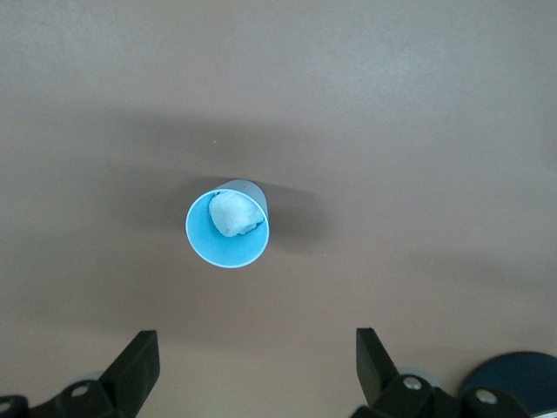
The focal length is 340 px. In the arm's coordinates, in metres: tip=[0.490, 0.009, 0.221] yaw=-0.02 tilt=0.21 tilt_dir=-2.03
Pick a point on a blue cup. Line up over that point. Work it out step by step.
Blue cup: at (237, 252)
Going straight down, the gripper lands at: (286, 202)
Gap right in the image ≈ -0.047 m
Gap up in the image ≈ -0.038 m
Image right, in the arm's axes = (cos(yaw), sin(yaw)) = (cos(-0.02), sin(-0.02)) = (1.000, -0.020)
Image up, in the arm's axes = (-sin(yaw), cos(yaw)) = (0.020, 1.000)
Move = gap right * image right + gap up * image up = -0.047 * (1.000, -0.020) + (-0.038) * (0.020, 1.000) = (-0.048, -0.037) m
Target = tip + move = (0.490, 0.009) + (-0.048, -0.037) = (0.442, -0.028) m
Length of the move = sqrt((-0.048)^2 + (-0.037)^2) = 0.061 m
Lined up to begin with (within 0.02 m)? 0.061 >= 0.02, so no
